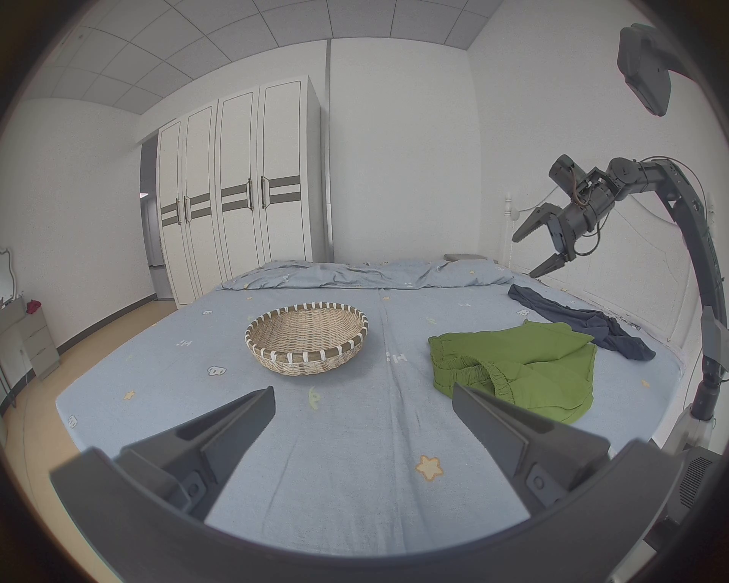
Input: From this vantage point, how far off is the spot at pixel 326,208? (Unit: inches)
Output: 69.5 in
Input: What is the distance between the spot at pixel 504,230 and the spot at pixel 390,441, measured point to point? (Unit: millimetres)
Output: 1716 mm
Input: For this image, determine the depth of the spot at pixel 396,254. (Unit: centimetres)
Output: 193.1 cm
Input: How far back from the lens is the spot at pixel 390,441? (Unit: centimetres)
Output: 23.8 cm
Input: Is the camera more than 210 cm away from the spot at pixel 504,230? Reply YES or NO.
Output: NO
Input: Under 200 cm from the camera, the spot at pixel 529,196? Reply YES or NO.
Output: YES
